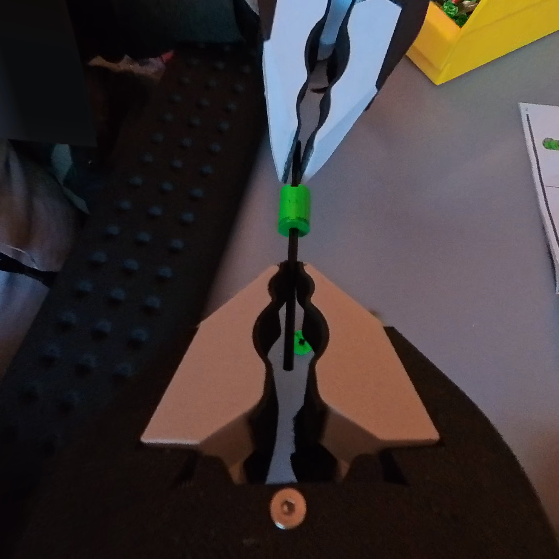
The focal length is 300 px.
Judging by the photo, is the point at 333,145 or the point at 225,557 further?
the point at 333,145

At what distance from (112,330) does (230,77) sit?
225 millimetres

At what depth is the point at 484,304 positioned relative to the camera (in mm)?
219

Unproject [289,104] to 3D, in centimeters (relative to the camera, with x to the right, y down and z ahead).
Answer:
(0.6, -8.8, 16.1)

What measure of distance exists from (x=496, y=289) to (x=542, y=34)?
0.978 ft

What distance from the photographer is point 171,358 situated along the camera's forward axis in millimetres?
85

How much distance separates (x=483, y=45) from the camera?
0.276 meters

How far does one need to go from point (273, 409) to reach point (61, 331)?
138 millimetres

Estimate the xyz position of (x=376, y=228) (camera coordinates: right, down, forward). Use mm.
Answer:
(78, -40, 242)

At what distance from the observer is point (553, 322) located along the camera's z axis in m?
0.214

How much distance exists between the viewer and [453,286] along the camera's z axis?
0.224 meters

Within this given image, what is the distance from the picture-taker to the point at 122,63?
38.9 cm

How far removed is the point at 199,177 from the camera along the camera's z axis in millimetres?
232

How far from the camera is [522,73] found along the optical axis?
30.7 cm

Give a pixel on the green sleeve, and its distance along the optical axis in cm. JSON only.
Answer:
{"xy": [294, 211], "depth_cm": 14.8}

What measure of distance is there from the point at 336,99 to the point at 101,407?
8.36 inches

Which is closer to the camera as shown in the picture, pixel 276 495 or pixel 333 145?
pixel 276 495
